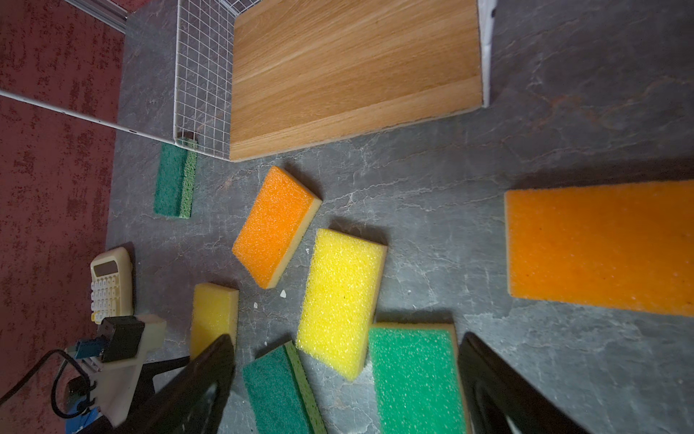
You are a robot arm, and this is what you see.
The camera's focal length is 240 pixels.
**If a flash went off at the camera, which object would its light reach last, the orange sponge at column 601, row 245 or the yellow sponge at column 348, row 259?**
the yellow sponge

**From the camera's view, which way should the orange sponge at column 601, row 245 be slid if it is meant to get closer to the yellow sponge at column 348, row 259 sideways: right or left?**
left

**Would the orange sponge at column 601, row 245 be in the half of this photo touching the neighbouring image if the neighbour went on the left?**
no

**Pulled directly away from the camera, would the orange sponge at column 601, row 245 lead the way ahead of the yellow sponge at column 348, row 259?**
no

